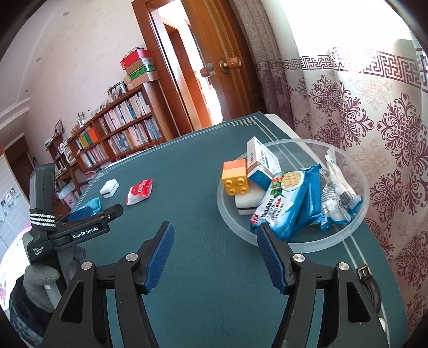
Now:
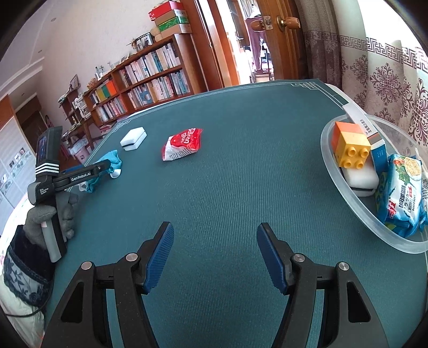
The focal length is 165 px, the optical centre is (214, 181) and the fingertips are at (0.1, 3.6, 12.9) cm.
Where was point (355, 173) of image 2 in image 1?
[241, 197]
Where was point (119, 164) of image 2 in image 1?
[99, 209]
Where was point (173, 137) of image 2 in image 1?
[133, 187]
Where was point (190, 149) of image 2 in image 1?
[143, 196]
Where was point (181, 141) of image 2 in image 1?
[137, 190]
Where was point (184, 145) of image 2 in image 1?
[138, 193]
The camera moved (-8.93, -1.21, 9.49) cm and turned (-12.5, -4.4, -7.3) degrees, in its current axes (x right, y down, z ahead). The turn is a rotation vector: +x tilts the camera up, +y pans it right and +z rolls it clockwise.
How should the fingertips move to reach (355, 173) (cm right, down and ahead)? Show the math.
Match in image 1: (241, 197)
Lens distortion: too large to triangulate
Estimated depth ≈ 12.0 cm
Right of the camera ≈ 14.1 cm
Down from the camera ≈ -0.8 cm
From the fingertips = (right, down, depth) - fingertips = (14.1, -0.8, 12.0) - (0.1, 3.6, 12.9) = (14.0, -4.4, -0.9) cm
Between the fingers? no
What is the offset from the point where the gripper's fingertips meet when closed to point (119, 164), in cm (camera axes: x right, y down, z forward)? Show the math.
Match in image 1: (99, 209)
Lens distortion: too large to triangulate
Estimated depth ≈ 29.9 cm
Right of the camera ≈ -19.5 cm
Down from the camera ≈ -3.5 cm
From the fingertips = (right, down, depth) - fingertips = (-19.5, -3.5, 29.9) - (0.1, 3.6, 12.9) = (-19.6, -7.1, 17.0) cm
Between the fingers? no
